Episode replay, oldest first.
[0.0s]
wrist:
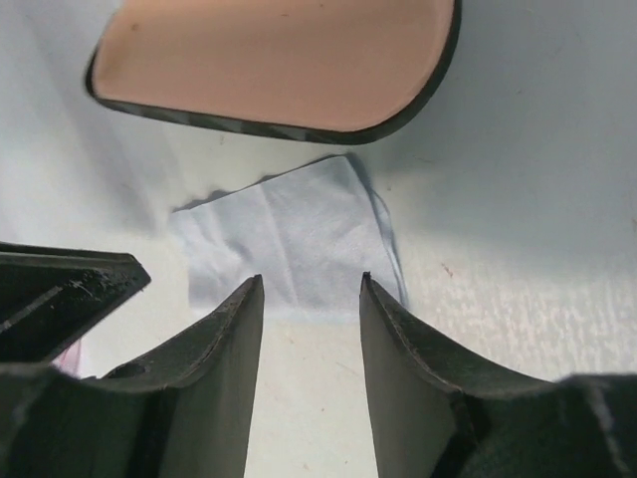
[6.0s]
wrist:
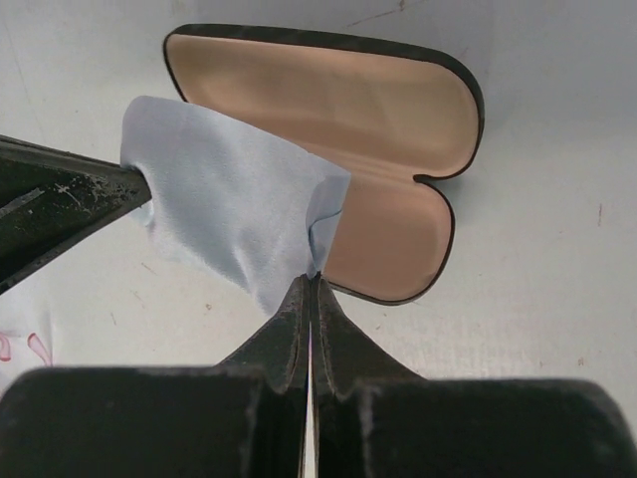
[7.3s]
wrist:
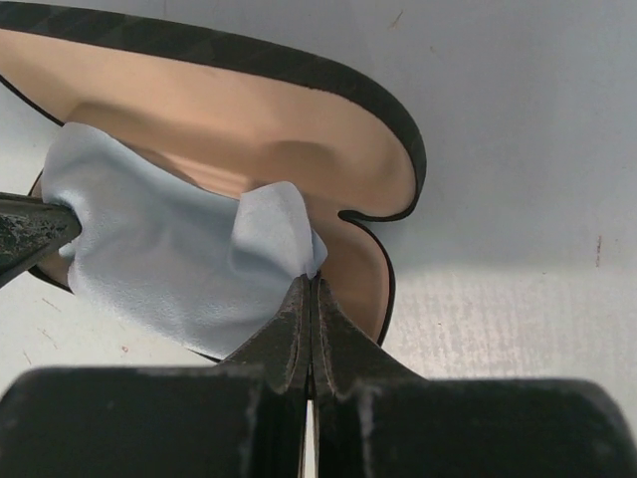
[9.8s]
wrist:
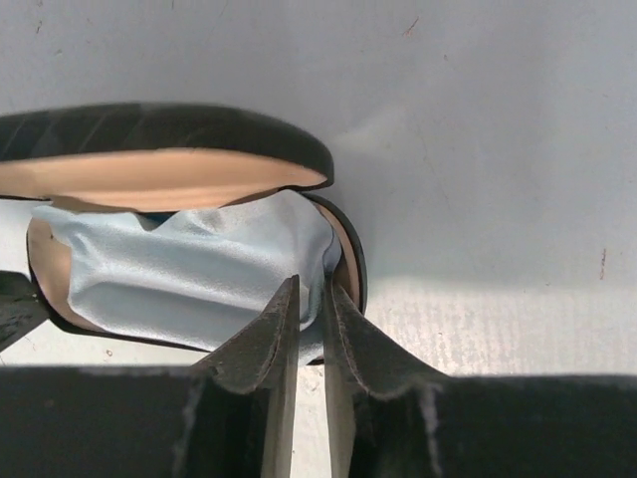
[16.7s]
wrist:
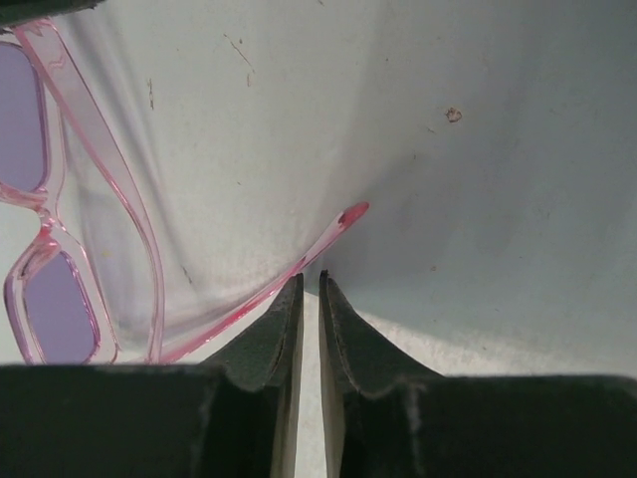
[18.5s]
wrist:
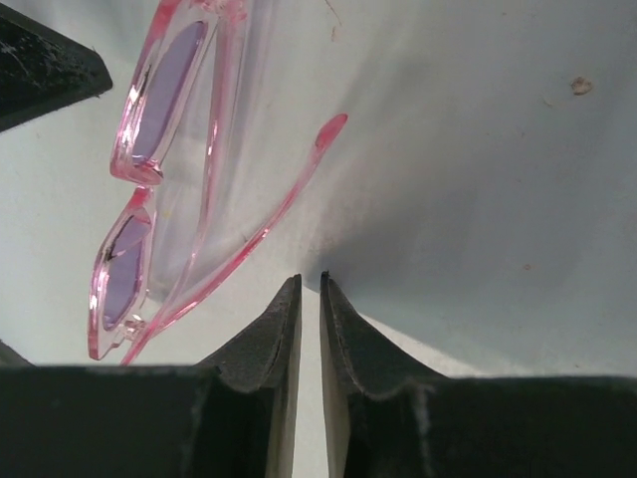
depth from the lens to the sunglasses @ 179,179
17.1 cm.
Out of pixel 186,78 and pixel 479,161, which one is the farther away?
Pixel 186,78.
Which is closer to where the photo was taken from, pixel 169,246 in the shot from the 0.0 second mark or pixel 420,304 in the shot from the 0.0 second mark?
Pixel 420,304 in the shot from the 0.0 second mark.
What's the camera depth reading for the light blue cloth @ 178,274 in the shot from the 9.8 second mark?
17.5 cm.
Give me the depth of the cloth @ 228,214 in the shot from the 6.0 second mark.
16.7 cm.
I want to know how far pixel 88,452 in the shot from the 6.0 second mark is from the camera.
2.9 cm.
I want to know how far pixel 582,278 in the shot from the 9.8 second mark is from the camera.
13.1 cm.
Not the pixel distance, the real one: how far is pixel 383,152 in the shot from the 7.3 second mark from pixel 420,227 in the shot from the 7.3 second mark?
3.2 cm.
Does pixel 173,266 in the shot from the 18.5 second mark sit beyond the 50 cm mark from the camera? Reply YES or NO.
NO.
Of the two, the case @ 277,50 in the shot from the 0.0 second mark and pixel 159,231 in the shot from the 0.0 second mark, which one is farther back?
Pixel 159,231 in the shot from the 0.0 second mark.
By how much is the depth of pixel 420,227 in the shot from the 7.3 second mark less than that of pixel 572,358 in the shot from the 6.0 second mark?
4.9 cm.
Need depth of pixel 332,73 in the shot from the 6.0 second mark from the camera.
18.1 cm.
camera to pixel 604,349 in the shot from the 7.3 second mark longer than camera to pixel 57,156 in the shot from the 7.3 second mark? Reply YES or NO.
NO.
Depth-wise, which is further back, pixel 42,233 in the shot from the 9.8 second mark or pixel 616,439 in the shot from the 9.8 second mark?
Pixel 42,233 in the shot from the 9.8 second mark.
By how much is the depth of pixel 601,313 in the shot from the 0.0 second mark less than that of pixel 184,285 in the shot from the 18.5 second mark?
5.5 cm.
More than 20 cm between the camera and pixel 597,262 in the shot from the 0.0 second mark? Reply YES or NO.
NO.
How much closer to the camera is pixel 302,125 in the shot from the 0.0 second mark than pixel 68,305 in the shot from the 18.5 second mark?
12.7 cm.
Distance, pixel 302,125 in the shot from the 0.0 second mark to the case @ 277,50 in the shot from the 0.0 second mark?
4.7 cm.
